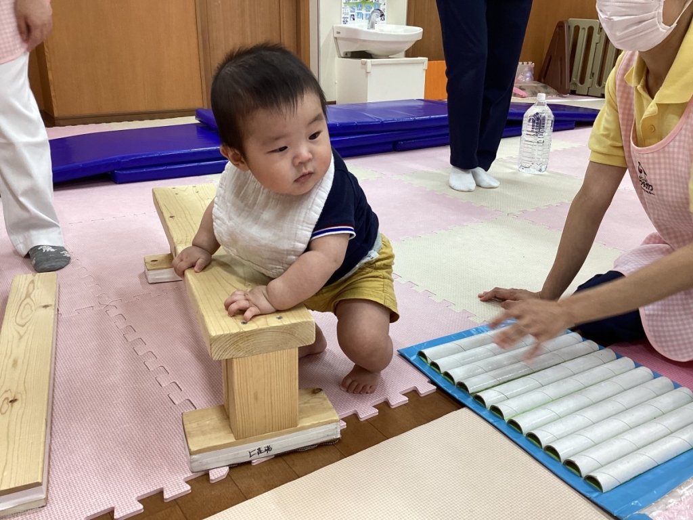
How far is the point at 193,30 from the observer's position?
401 cm

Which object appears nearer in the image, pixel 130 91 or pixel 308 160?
pixel 308 160

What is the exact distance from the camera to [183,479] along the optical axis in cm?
90

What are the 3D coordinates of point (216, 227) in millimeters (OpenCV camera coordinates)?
(-247, -61, 1089)

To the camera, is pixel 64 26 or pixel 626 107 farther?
pixel 64 26

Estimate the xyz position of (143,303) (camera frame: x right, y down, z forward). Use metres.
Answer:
(-0.52, 0.11, 1.46)

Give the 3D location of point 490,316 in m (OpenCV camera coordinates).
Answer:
(0.36, 0.14, 1.42)

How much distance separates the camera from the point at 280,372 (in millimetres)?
901

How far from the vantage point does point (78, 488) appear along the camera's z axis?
88cm

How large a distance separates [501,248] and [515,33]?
1.05 meters

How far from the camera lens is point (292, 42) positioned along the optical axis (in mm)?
4465

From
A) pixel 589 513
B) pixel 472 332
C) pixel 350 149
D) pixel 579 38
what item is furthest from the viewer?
pixel 579 38

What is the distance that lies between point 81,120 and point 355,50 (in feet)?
6.64

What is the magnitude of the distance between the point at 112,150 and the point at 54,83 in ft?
5.11

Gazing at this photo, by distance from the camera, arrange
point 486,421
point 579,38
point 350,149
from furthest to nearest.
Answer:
point 579,38 > point 350,149 > point 486,421

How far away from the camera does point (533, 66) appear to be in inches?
226

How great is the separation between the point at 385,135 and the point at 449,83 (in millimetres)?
761

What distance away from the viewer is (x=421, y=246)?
6.03ft

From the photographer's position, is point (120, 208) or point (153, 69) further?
point (153, 69)

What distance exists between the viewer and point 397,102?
12.0 feet

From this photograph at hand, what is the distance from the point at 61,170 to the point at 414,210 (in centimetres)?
143

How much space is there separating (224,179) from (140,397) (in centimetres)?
45

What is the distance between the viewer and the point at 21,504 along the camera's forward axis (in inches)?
32.7
